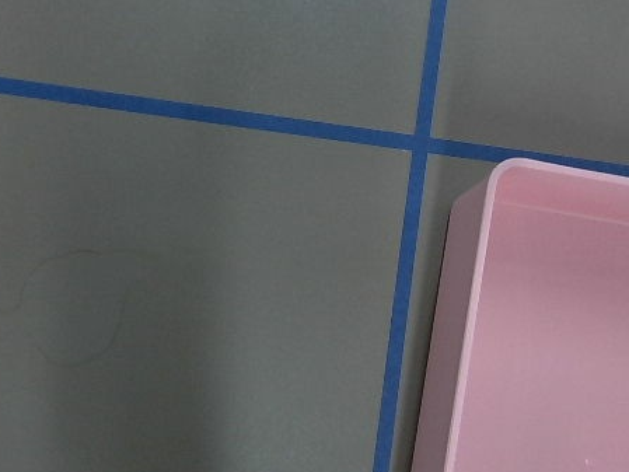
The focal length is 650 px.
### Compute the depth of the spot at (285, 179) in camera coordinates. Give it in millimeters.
406 mm

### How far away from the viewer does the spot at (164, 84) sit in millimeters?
403 mm

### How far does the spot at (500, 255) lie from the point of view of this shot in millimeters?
409 mm

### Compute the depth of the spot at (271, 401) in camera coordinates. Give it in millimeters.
405 mm

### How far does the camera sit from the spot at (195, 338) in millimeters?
403 mm

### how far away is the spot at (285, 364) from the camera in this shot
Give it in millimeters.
405 mm

